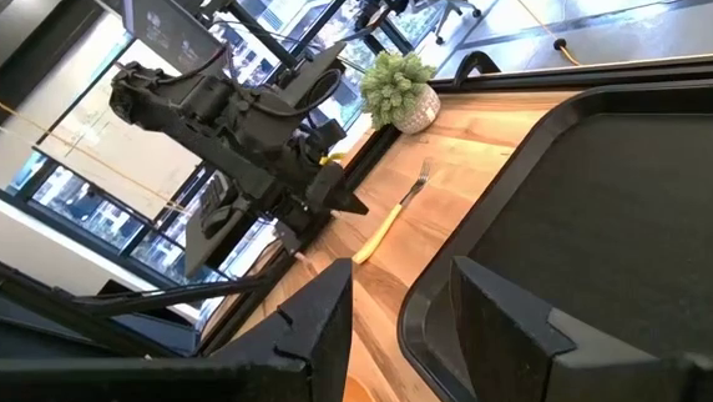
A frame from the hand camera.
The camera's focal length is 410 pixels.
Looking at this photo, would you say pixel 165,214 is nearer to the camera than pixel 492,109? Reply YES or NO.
NO.
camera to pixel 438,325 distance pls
About 0.424 metres.
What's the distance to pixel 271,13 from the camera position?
About 3.337 metres.
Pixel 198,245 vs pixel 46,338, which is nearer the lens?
Pixel 198,245.
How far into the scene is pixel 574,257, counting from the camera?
About 0.356 metres.
